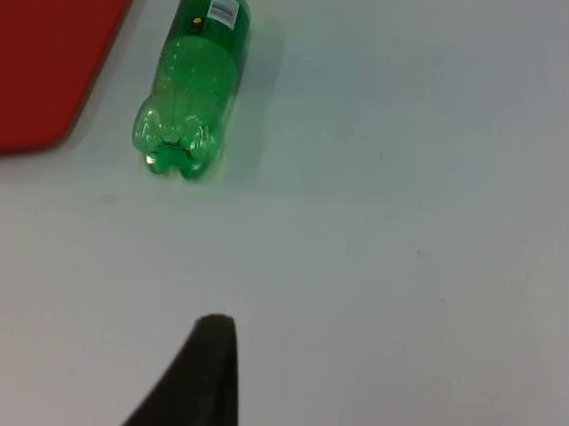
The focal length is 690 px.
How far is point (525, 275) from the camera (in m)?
0.447
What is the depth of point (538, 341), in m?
0.418
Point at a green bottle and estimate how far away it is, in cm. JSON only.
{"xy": [180, 119], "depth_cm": 48.3}
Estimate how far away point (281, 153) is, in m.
0.522
